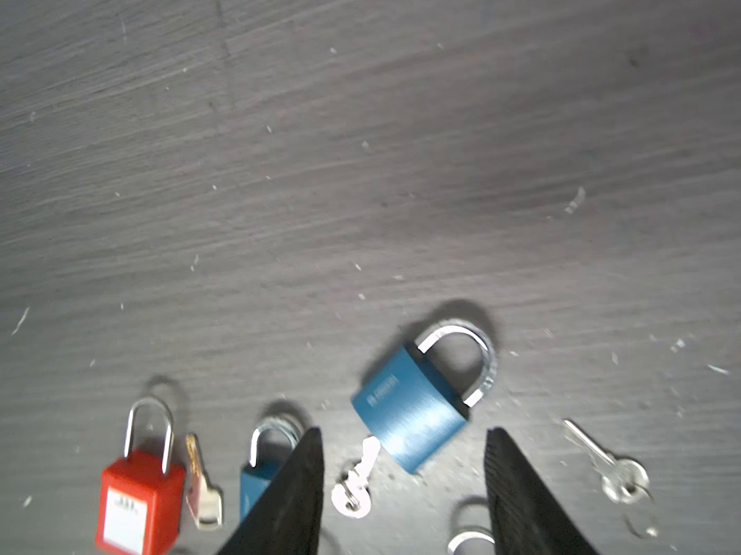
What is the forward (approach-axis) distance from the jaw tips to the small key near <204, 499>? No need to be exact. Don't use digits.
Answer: Sixty-two millimetres
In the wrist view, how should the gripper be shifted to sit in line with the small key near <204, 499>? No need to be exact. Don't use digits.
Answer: One hundred nineteen millimetres to the left, one hundred thirty-three millimetres down
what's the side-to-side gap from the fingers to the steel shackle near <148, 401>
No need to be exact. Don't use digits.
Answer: One hundred forty-six millimetres to the left
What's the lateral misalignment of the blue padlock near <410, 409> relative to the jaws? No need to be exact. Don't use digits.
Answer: Two millimetres to the right
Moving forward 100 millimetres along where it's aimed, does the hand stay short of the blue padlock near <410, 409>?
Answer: Nope
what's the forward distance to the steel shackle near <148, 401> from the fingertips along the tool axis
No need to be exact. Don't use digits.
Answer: Eighty-one millimetres
